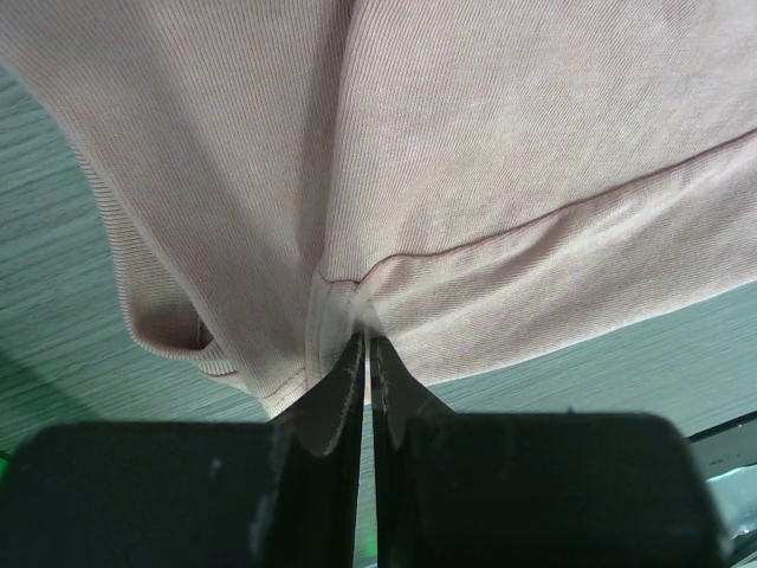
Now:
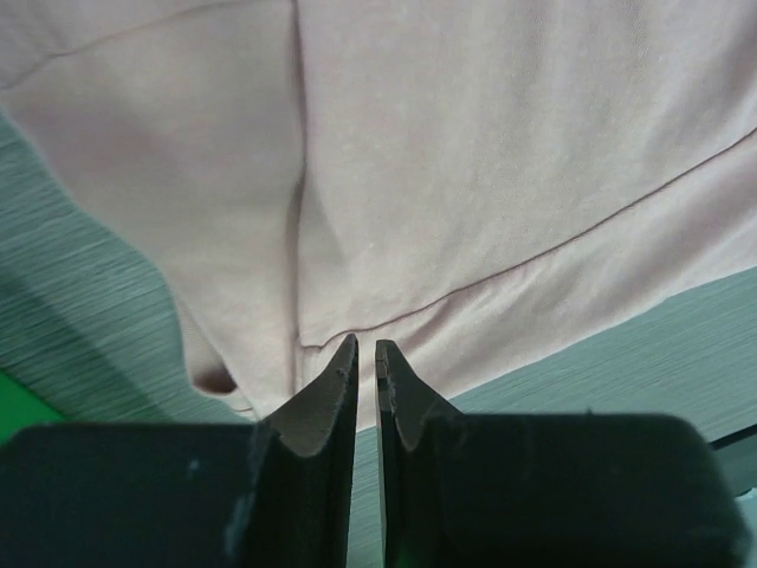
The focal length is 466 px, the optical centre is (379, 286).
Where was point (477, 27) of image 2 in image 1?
out of view
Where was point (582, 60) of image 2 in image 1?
out of view
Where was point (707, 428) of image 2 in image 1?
[754, 399]
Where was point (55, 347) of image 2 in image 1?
out of view
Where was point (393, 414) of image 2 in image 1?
on the gripper
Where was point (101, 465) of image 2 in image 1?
on the gripper
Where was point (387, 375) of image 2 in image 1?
on the gripper
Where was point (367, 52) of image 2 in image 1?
out of view
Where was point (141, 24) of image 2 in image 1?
out of view
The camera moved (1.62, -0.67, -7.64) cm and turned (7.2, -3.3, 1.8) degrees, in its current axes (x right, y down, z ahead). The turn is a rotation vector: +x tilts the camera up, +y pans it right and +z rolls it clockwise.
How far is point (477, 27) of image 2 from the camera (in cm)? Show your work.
Match in image 1: out of view, so can't triangulate
Estimated depth ≈ 14.7 cm
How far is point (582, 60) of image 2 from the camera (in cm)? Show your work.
Match in image 1: out of view, so can't triangulate
Estimated depth ≈ 16.2 cm
